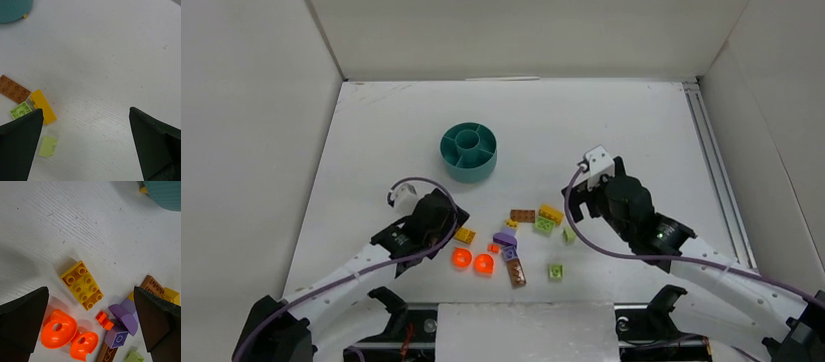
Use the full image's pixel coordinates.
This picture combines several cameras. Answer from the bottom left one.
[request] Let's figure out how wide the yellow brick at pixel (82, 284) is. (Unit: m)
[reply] 0.030m
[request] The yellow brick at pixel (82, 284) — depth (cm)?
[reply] 17.7cm
